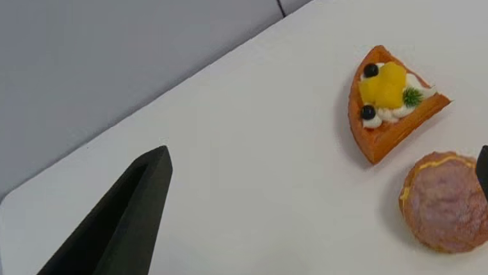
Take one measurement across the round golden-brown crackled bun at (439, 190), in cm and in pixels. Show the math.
True size ≈ 7.4 cm
Endpoints: (428, 154), (459, 253)
Size in pixels = √((459 - 428)² + (253 - 154)²) = 104 px
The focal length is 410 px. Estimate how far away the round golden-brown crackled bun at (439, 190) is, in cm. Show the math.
Depth = focal length × true size / size in pixels = 410 × 7.4 / 104 = 29.2 cm
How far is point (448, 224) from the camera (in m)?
0.283
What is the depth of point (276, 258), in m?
0.361
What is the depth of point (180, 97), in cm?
45.8
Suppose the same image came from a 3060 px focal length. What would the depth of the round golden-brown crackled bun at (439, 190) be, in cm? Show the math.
Depth = focal length × true size / size in pixels = 3060 × 7.4 / 104 = 217.7 cm
